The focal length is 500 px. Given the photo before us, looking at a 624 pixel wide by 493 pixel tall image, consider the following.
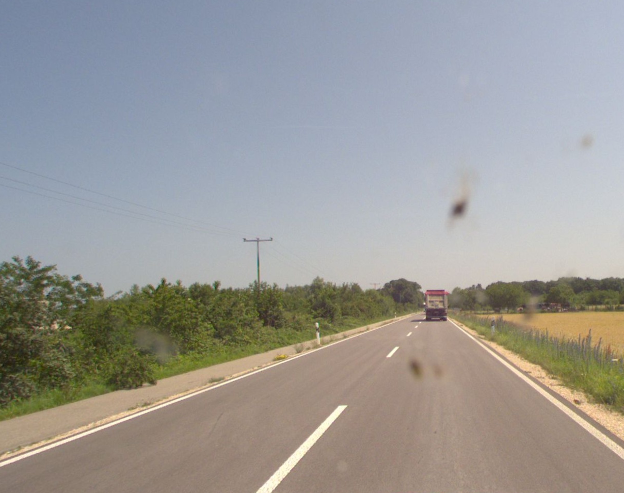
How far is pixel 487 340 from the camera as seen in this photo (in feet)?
71.8

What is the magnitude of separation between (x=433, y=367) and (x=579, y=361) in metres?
3.67

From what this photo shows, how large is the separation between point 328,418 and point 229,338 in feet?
64.0

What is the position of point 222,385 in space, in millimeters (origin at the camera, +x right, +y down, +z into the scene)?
(-1897, 3089, 11673)

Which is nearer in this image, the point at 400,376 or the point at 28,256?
the point at 400,376

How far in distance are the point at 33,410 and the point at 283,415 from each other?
6.78 metres

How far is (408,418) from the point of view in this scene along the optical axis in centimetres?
675

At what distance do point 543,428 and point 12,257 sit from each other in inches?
1956

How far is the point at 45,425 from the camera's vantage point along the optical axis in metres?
10.0

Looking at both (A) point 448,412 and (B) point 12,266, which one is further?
(B) point 12,266

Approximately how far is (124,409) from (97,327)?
6534 millimetres

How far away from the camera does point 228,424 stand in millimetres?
7215

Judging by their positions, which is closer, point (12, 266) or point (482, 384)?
point (482, 384)

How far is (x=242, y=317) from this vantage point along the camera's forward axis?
1109 inches

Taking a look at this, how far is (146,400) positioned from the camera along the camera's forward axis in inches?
461

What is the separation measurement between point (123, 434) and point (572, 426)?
6.02 m

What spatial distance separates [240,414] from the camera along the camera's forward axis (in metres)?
8.04

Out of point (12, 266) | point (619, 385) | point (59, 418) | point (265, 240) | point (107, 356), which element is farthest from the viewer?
point (265, 240)

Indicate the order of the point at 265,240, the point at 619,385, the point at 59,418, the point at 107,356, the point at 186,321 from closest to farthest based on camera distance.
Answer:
the point at 619,385
the point at 59,418
the point at 107,356
the point at 186,321
the point at 265,240

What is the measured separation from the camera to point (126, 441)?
6.87 meters

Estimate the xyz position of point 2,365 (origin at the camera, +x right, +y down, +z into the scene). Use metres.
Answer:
(-6.32, 2.57, 12.22)

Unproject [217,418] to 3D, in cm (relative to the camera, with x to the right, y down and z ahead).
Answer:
(-135, 257, 786)

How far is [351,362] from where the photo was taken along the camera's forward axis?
1451 cm
